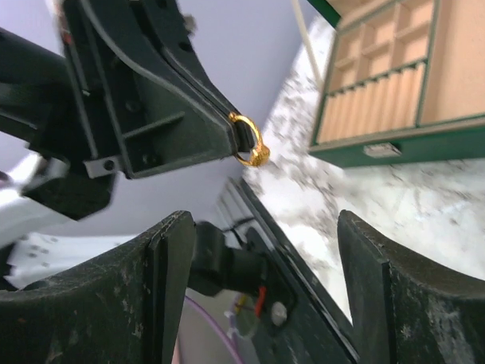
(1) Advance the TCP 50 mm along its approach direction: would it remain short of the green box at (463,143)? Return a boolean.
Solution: True
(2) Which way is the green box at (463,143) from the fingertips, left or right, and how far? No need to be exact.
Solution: Right by 15 cm
